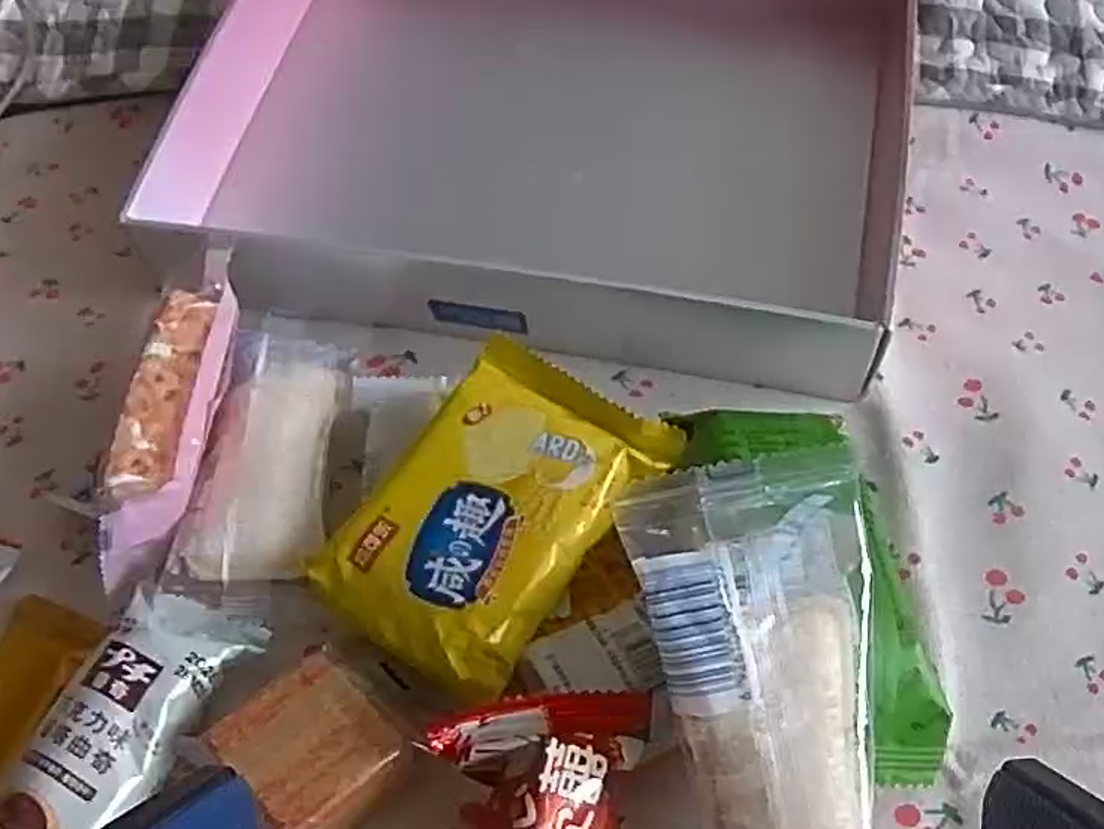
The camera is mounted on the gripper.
A caption banner slides in from one edge of the photo. From which edge, bottom or top, must it come to cover the yellow chip packet at (451,566) before the green packet at (907,701)?
A. top
B. bottom
Answer: A. top
If the photo were flipped vertically, which side would the green packet at (907,701) be on, left or right?
A. right
B. left
Answer: A. right
If y grows downward from the top of the photo, does the yellow chip packet at (451,566) have a bigger y than the green packet at (907,701)?
A. no
B. yes
Answer: A. no
If this photo were mirrored horizontally, which would appear on the left, the yellow chip packet at (451,566) or the green packet at (907,701)?
A. the green packet
B. the yellow chip packet
Answer: A. the green packet
